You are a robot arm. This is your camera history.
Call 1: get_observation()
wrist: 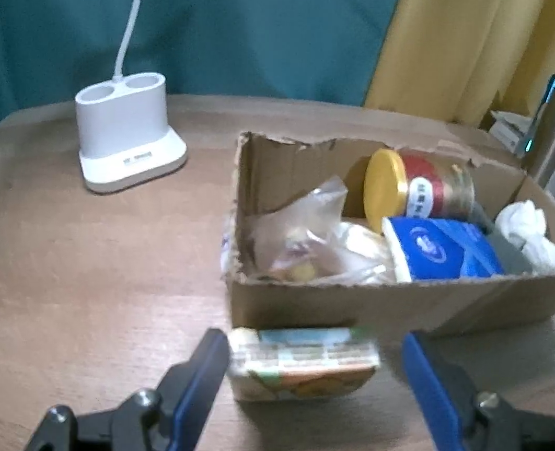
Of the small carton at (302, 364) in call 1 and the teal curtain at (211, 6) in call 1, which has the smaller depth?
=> small carton
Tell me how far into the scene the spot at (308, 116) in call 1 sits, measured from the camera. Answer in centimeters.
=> 41.2
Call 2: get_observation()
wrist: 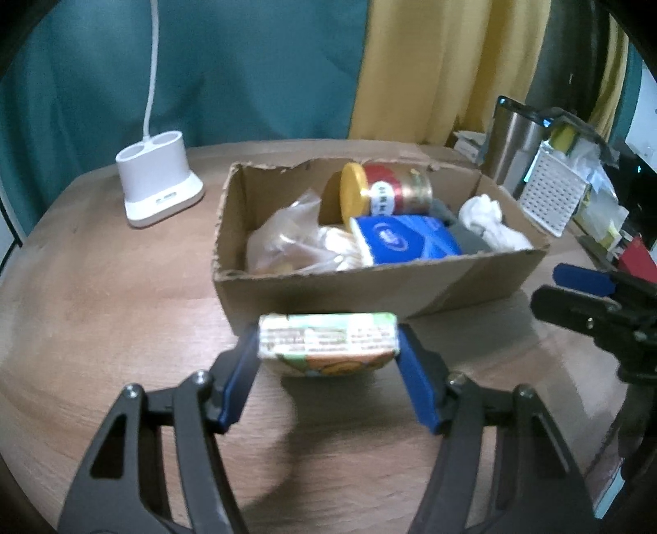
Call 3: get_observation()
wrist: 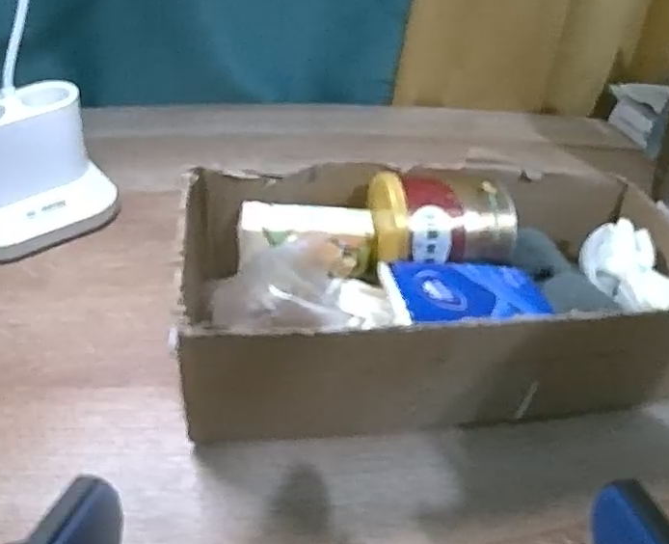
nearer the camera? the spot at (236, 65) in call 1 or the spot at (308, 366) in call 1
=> spot at (308, 366) in call 1
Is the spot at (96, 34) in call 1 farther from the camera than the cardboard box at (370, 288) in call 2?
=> Yes.
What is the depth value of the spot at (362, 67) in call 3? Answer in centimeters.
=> 54.1
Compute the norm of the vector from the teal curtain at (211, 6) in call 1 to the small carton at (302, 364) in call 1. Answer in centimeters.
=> 41.9
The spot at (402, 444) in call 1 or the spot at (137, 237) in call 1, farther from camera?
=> spot at (137, 237) in call 1
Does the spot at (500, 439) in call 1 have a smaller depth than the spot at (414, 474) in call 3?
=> Yes.
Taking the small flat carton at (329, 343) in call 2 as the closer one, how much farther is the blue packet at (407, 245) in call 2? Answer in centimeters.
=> 5.1
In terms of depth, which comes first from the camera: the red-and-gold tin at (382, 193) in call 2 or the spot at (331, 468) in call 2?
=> spot at (331, 468) in call 2
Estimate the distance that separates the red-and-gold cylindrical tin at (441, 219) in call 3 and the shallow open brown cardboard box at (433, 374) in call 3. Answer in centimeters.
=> 7.8
